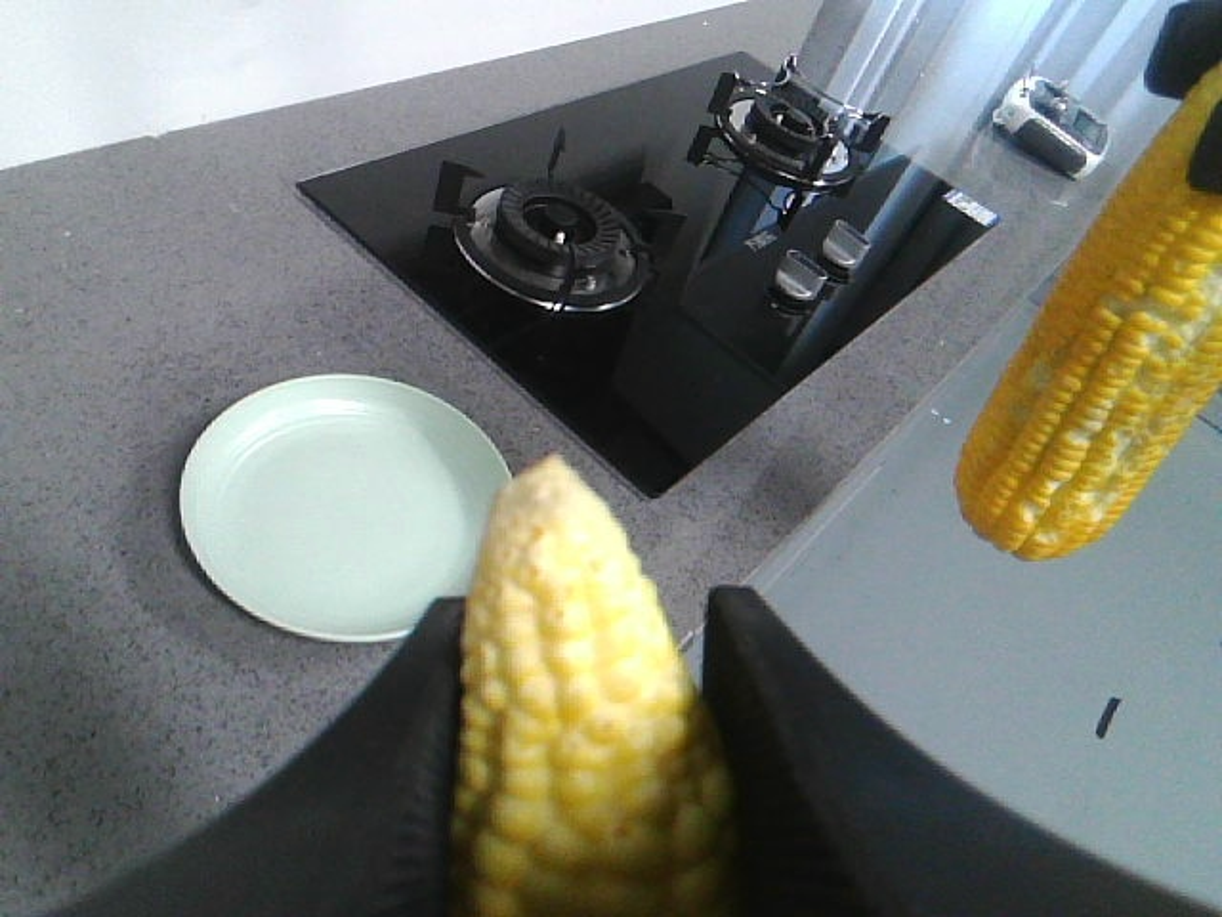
How far does the camera sit from the cob at pixel x=592, y=793, in millimeters? Just the number.
84
Which of the two, the burner at pixel x=545, y=237 or the plate, is further from the camera?
burner
will need to grip the burner at pixel x=545, y=237, how wide is it
(in millimeters) Just the number.
161
